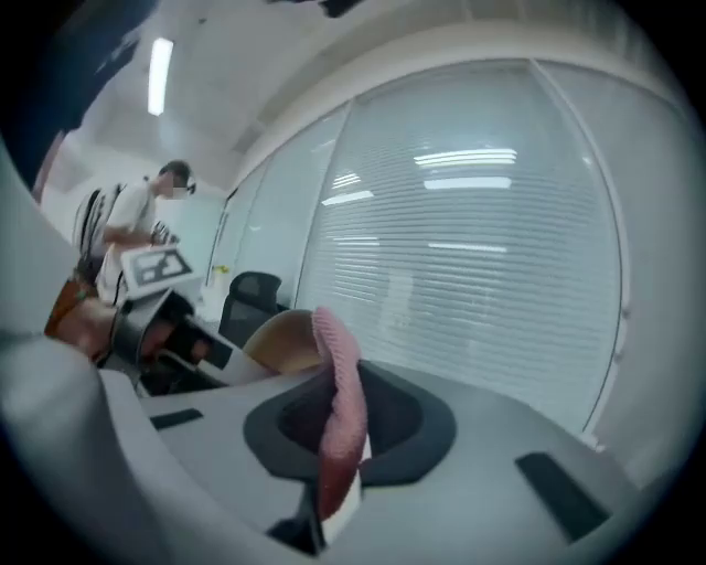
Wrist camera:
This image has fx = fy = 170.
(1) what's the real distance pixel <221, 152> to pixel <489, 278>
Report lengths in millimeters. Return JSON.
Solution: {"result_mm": 4415}
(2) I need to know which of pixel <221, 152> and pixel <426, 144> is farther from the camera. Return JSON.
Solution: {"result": "pixel <221, 152>"}
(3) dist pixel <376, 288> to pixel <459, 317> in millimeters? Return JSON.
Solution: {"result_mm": 243}
